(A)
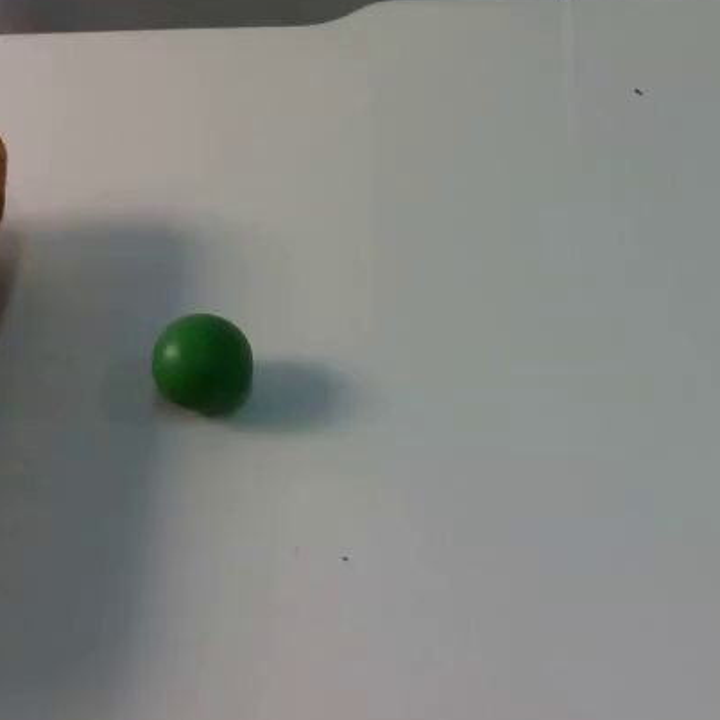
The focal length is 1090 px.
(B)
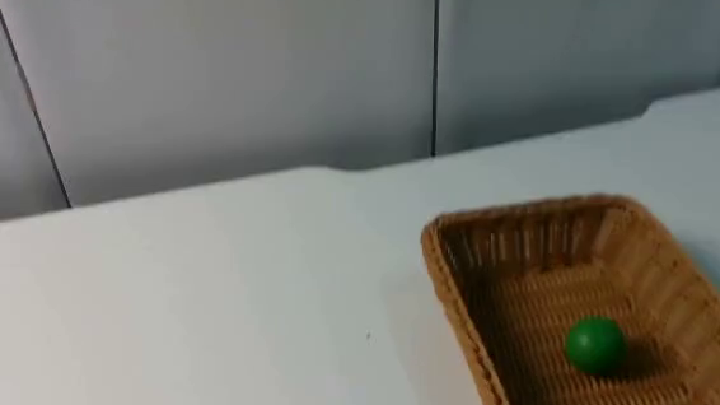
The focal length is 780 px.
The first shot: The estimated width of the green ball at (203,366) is 42 millimeters.
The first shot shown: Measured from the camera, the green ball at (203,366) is 462 millimeters away.
